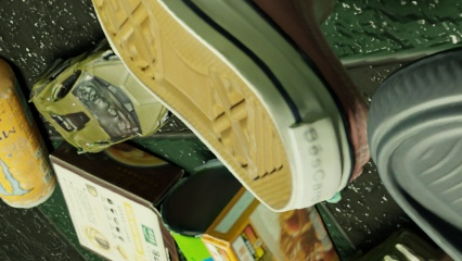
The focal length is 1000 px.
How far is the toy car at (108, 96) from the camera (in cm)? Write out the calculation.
Edges: (58, 62), (128, 140)
Actual size ≈ 7.3 cm
Size in the image = √((128 − 58)² + (140 − 62)²) = 105 px
Depth = focal length × actual size ÷ size in the image = 1000 × 7.3 ÷ 105 = 69.5 cm
